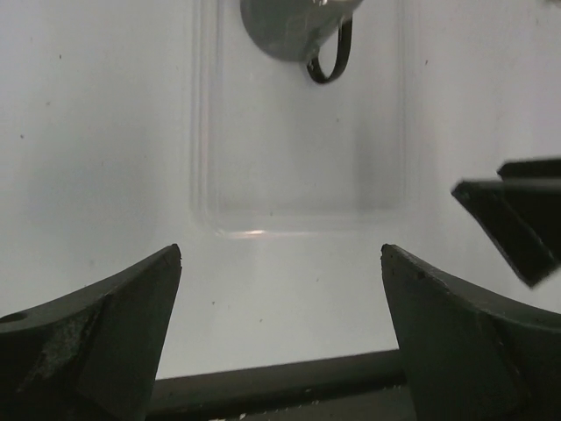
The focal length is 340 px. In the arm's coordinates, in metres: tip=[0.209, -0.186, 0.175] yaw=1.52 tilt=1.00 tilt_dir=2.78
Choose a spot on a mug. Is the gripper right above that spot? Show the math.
Mug: at (291, 30)
Going straight down, the gripper lands at: (199, 242)
Offset right in the image ≈ 0.066 m
Offset up in the image ≈ 0.179 m
Image right, in the arm's axes = (cos(yaw), sin(yaw)) = (cos(1.52), sin(1.52)) = (0.051, 0.999)
Image up, in the arm's axes = (-sin(yaw), cos(yaw)) = (-0.999, 0.051)
Move = offset right × image right + offset up × image up = 0.066 × (0.051, 0.999) + 0.179 × (-0.999, 0.051) = (-0.175, 0.075) m
Goal = tip + move = (0.209, -0.186) + (-0.175, 0.075) = (0.034, -0.111) m
Length of the move = √((-0.175)² + 0.075²) = 0.190 m
Lined up (within 0.02 m)? 0.190 ≥ 0.02, so no
